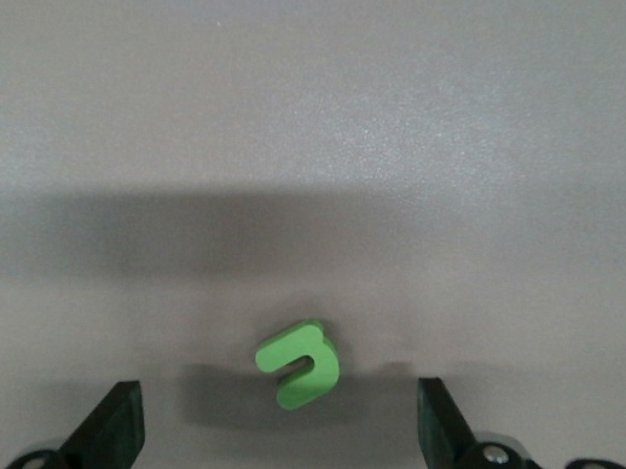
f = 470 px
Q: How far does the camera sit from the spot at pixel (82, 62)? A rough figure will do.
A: 15 centimeters.
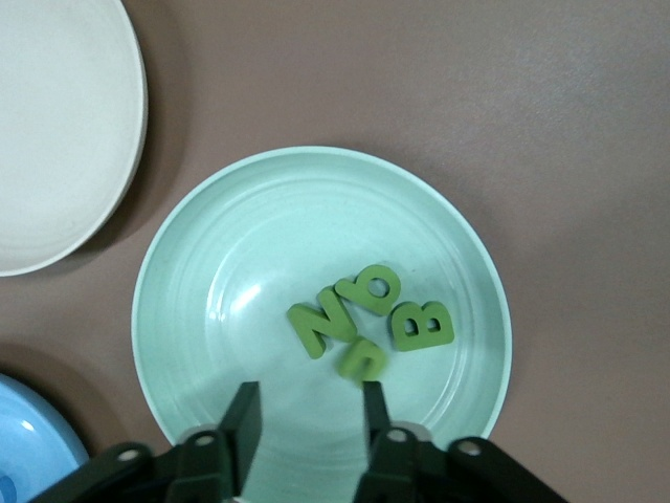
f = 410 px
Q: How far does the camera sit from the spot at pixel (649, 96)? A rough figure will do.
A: 20 centimeters.
